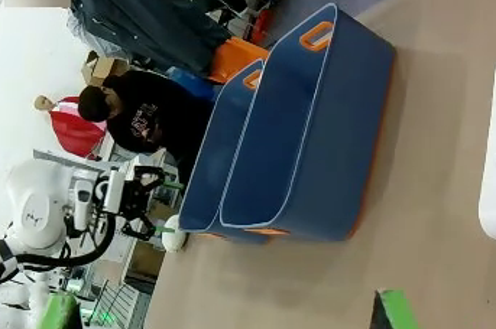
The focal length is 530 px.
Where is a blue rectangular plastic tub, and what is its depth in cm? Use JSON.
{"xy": [301, 169], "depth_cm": 52.8}
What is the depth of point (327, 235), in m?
0.563
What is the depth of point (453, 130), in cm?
46.1
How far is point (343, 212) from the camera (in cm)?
55.0
